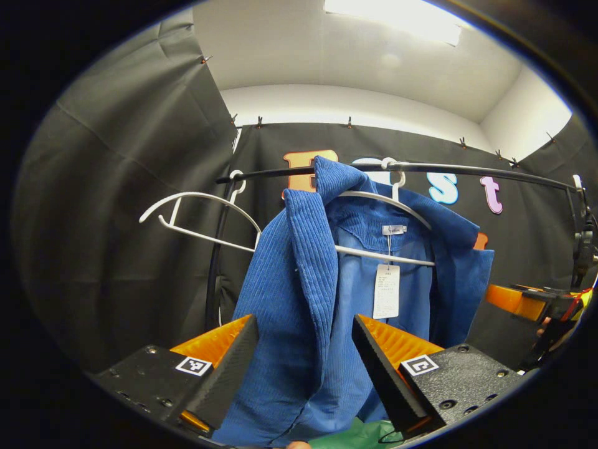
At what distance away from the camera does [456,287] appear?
0.801ft

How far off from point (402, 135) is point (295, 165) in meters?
0.667

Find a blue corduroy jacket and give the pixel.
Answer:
[309, 293]

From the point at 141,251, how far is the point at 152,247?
0.054m

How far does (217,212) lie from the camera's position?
2.838 ft

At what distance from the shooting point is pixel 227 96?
177.5 centimetres

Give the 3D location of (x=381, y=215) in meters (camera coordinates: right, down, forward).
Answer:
(0.126, -0.016, 0.285)

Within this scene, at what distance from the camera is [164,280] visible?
1.832 feet

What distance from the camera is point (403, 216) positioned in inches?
11.51

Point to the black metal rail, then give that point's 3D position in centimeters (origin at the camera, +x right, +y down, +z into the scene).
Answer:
[470, 169], at (30.2, -11.3, 24.1)

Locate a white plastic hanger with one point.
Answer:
(408, 261)

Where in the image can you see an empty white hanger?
(194, 215)

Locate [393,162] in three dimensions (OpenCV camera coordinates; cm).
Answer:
(16.0, -12.1, 29.9)

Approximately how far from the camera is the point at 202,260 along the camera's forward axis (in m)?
0.780

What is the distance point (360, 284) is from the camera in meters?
0.259

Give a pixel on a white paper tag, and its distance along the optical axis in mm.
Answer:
(387, 290), 273 mm

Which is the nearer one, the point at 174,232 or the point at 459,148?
the point at 174,232

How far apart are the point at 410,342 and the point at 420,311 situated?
0.804 feet

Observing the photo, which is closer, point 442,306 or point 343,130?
point 442,306

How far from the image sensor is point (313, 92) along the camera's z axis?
5.590ft

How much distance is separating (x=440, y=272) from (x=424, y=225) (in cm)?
10.3

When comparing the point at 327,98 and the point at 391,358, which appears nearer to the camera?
the point at 391,358
